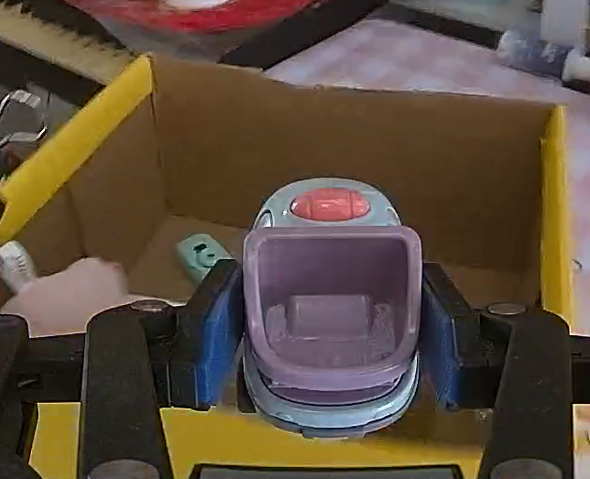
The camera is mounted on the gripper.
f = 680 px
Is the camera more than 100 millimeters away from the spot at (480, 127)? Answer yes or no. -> Yes
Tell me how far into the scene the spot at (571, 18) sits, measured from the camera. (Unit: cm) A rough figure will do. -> Roughly 59 centimeters
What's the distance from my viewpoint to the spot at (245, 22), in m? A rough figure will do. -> Roughly 0.59 meters
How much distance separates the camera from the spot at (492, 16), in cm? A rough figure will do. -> Roughly 72 centimeters
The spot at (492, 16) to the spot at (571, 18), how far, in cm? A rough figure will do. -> Roughly 14 centimeters
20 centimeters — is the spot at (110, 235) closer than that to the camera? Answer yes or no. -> No
